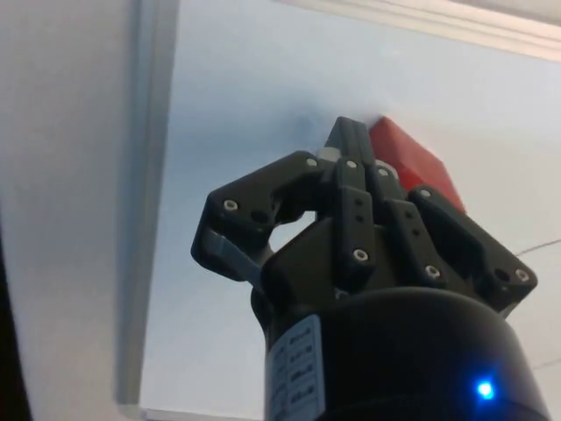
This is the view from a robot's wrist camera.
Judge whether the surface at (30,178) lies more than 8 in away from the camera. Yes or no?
Yes
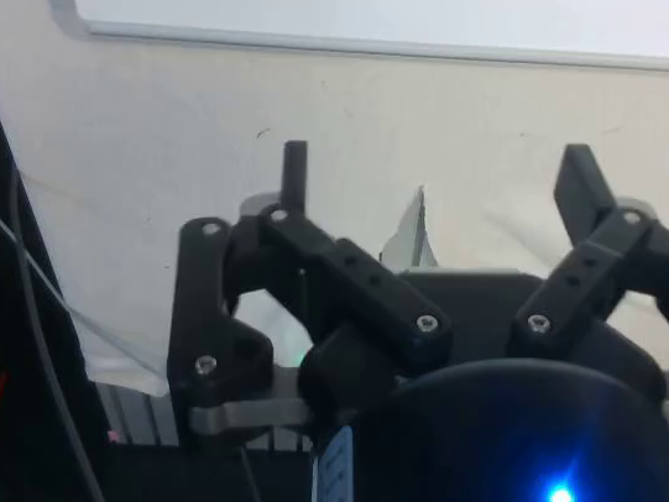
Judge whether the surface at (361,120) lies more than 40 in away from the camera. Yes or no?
No
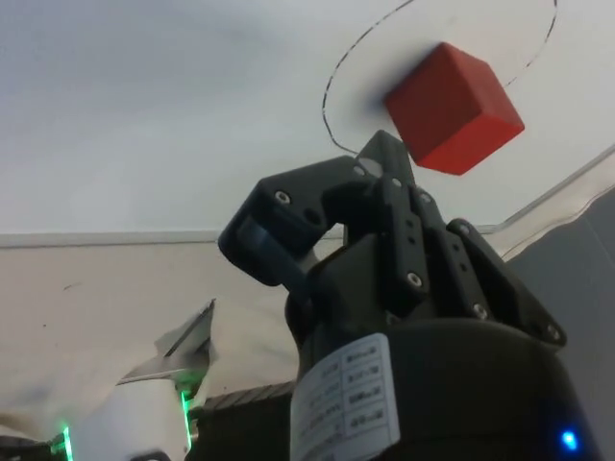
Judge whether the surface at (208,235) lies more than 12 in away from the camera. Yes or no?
Yes
